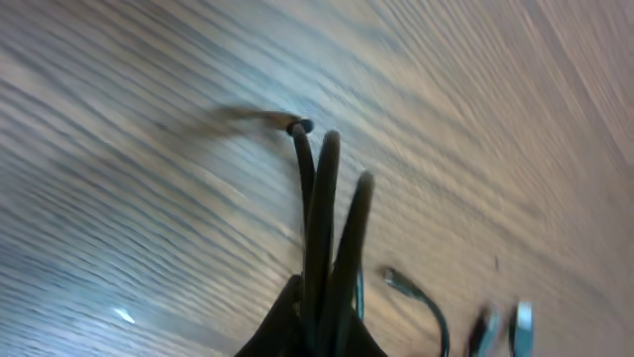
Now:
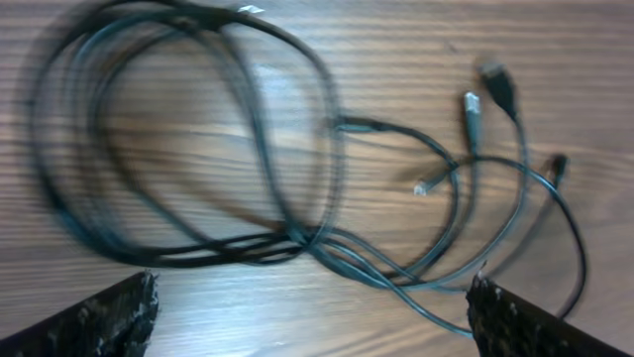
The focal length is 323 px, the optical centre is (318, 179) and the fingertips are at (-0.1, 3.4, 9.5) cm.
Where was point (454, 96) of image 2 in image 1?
[478, 305]
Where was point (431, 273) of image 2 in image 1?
out of view
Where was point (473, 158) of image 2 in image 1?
out of view
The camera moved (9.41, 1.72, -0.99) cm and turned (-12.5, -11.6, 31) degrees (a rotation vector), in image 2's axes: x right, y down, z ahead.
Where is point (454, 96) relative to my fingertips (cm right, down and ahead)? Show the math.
In image 1: (478, 305)
Lens distortion: small
Without the rotation = (478, 305) rotated by (12.5, 11.6, -31) degrees = (591, 117)
Disparity in x = 591 - 454 = 137 px
Pixels from centre = 591 - 318 = 273 px
Depth = (focal length × move right - pixels from centre × move ahead) / disparity = (323 × 9.41 - 273 × (-0.99)) / 137 = (3039.43 - (-270.27)) / 137 = 3309.7 / 137 = 24.2 cm
Right of the camera = (x - centre x) × depth / focal length = (454 - 318) × 24.2 / 323 = 10.2 cm
Down from the camera = (y - centre y) × depth / focal length = (96 - 179) × 24.2 / 323 = -6.2 cm
From the fingertips = (right, down, depth) - fingertips = (10.2, -6.2, 24.2) - (-0.1, 3.4, 9.5) = (10.3, -9.6, 14.7) cm
Between the fingers? no
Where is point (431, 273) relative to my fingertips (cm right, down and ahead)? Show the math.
In image 1: out of view, so can't triangulate
Estimated depth ≈ 27.3 cm
Right of the camera = (x - centre x) × depth / focal length = (431 - 318) × 27.3 / 323 = 9.6 cm
Down from the camera = (y - centre y) × depth / focal length = (273 - 179) × 27.3 / 323 = 7.9 cm
From the fingertips = (right, down, depth) - fingertips = (9.6, 7.9, 27.3) - (-0.1, 3.4, 9.5) = (9.7, 4.5, 17.8) cm
Between the fingers? no
